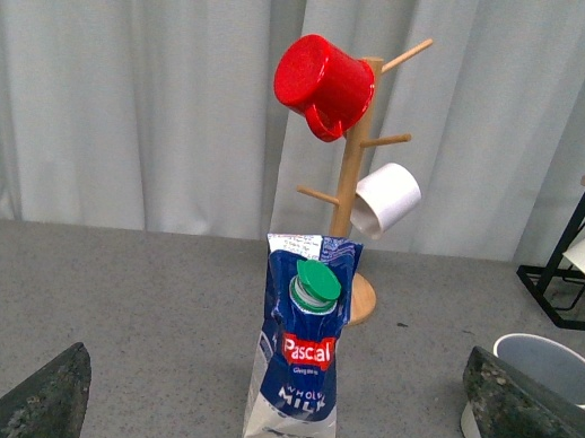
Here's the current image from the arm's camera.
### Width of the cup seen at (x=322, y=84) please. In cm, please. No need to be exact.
9

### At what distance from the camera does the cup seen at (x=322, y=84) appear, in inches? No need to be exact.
15

